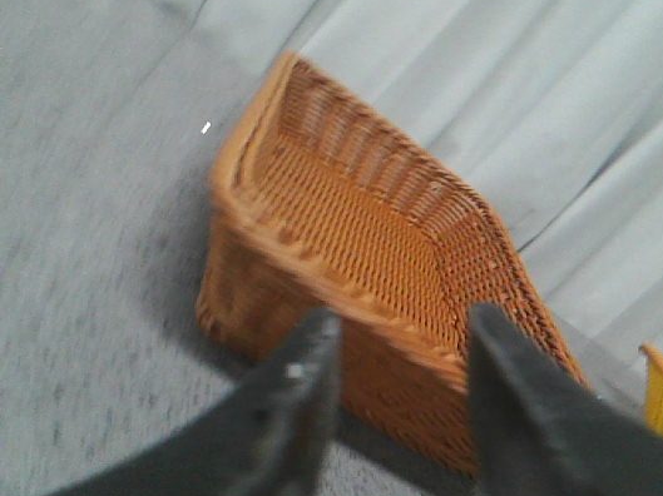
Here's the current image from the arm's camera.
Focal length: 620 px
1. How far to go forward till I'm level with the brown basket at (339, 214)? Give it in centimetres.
33.5 centimetres in the pointing direction.
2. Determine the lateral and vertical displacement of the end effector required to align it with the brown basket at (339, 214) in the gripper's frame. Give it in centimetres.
It's 4.2 centimetres left and 9.9 centimetres down in the gripper's frame.
